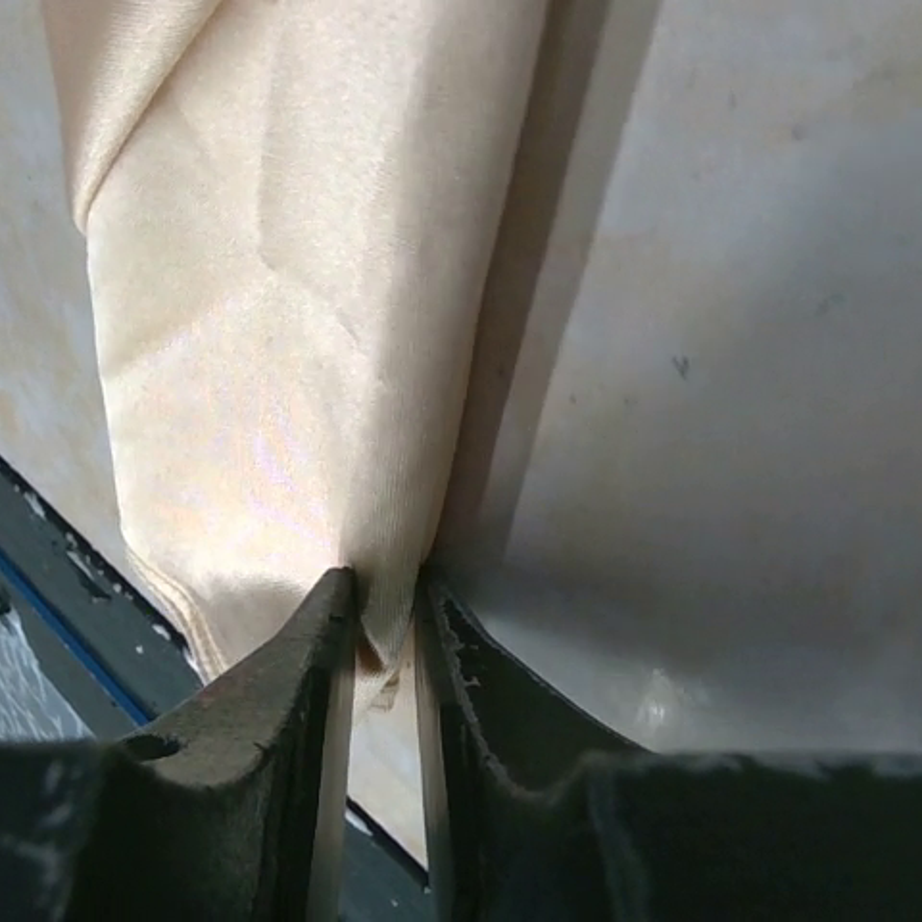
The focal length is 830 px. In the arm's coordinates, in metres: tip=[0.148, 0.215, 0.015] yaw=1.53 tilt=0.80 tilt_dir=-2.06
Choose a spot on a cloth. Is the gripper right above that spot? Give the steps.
Cloth: at (291, 129)
Going straight down, the gripper lands at: (385, 581)
Gap right in the picture ≈ -0.021 m
Gap up in the picture ≈ 0.073 m
Picture right, in the arm's axes = (cos(yaw), sin(yaw)) = (cos(1.53), sin(1.53)) = (0.041, 0.999)
Picture up, in the arm's axes = (-sin(yaw), cos(yaw)) = (-0.999, 0.041)
Move = gap right * picture right + gap up * picture up = -0.021 * (0.041, 0.999) + 0.073 * (-0.999, 0.041) = (-0.074, -0.018) m
Goal = tip + move = (0.148, 0.215) + (-0.074, -0.018) = (0.074, 0.197) m
Length of the move = sqrt((-0.074)^2 + (-0.018)^2) = 0.076 m
Lined up (within 0.02 m)? 0.076 >= 0.02, so no
